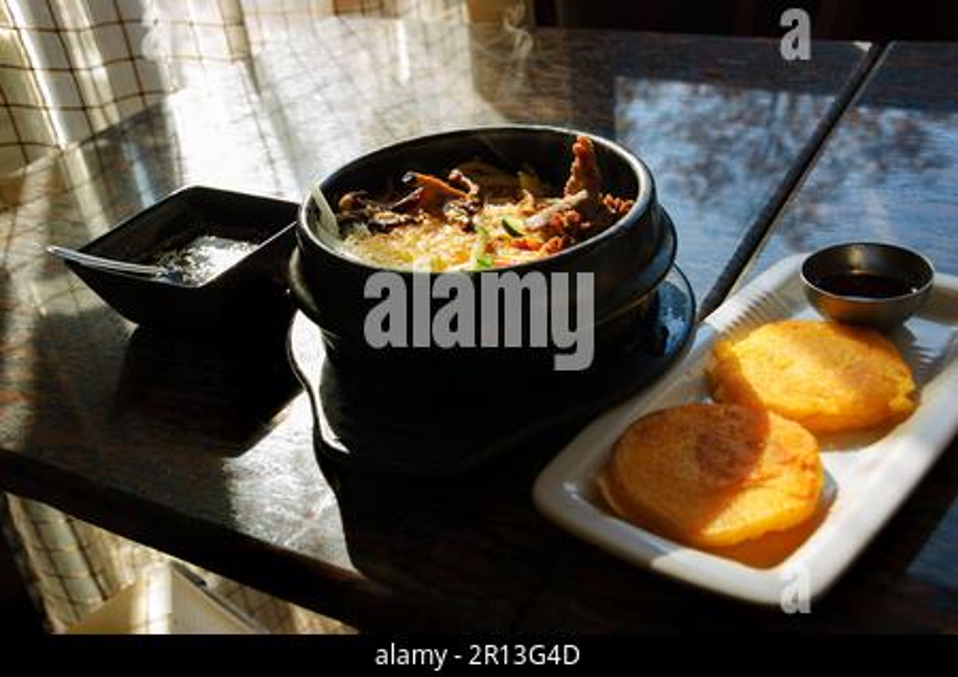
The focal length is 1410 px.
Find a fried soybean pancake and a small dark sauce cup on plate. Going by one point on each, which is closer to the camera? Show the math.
Fried soybean pancake: pixel (714, 473), depth ≈ 57.5 cm
Small dark sauce cup on plate: pixel (867, 284), depth ≈ 67.8 cm
Depths: 57.5 < 67.8
Answer: fried soybean pancake
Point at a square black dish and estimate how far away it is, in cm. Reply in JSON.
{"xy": [188, 241], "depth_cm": 75.9}
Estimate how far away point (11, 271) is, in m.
0.820
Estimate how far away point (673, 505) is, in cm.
56.1
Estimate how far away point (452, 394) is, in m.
0.613
